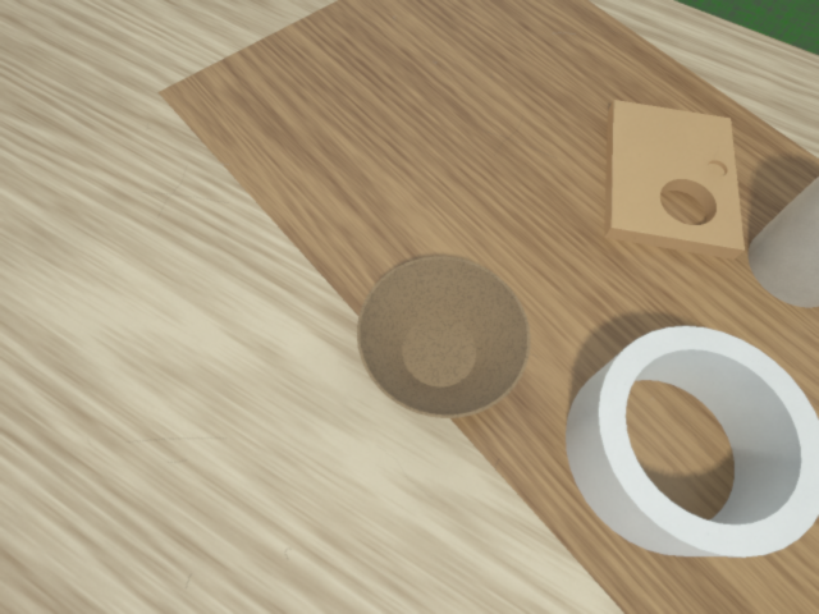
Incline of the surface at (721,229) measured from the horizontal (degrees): 0°
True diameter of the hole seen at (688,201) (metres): 0.04 meters
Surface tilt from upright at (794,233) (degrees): 2°
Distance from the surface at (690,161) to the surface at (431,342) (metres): 0.21 meters
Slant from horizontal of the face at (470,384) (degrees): 49°
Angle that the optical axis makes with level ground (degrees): 65°
